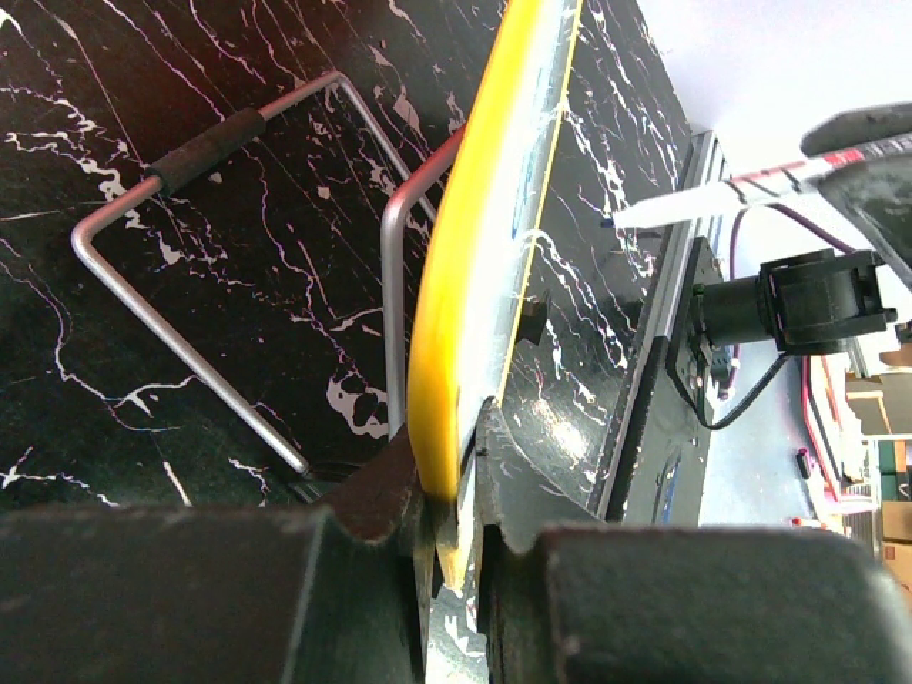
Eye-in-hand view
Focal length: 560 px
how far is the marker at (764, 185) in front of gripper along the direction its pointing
Around 6 centimetres to go.
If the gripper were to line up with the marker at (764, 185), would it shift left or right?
Going by the photo, right.
